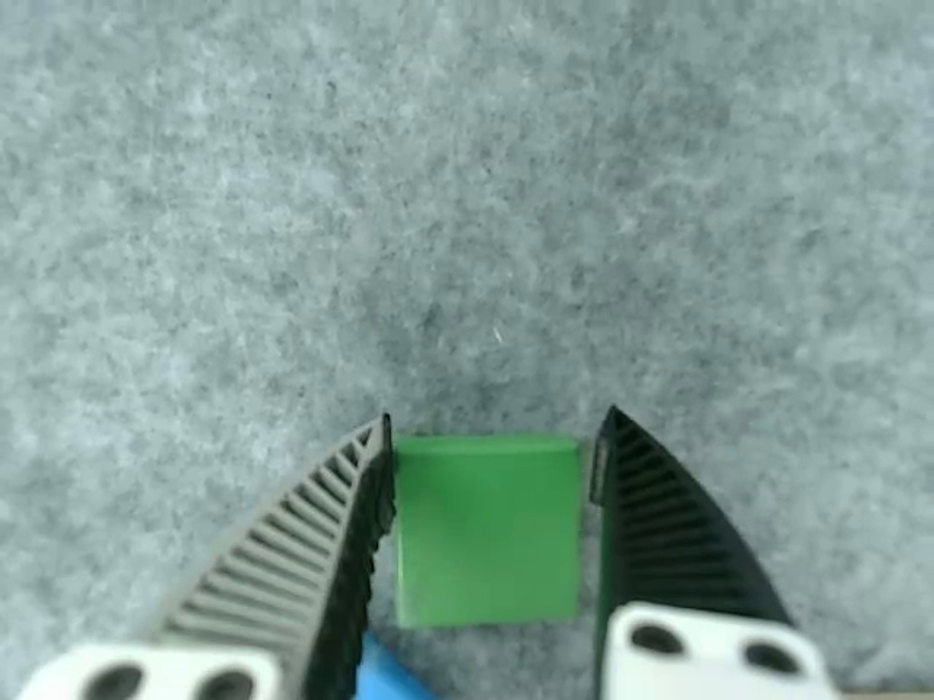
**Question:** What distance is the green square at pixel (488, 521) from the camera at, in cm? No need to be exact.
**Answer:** ~13cm.

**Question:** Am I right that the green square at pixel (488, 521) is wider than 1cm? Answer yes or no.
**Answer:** Yes.

